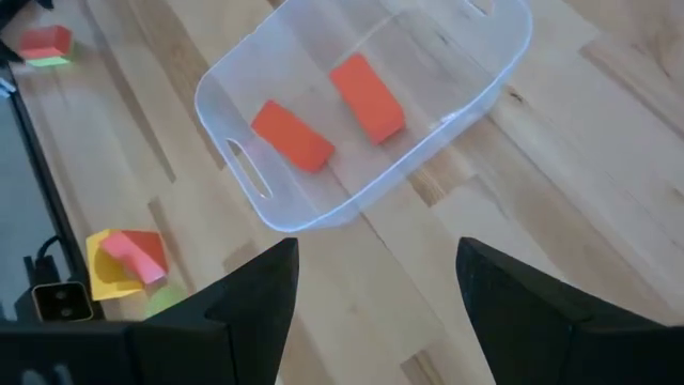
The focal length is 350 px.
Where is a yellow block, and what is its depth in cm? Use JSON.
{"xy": [112, 285], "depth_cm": 31.2}
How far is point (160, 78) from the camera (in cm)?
37.5
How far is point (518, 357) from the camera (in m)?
0.074
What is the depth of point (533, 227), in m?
0.243
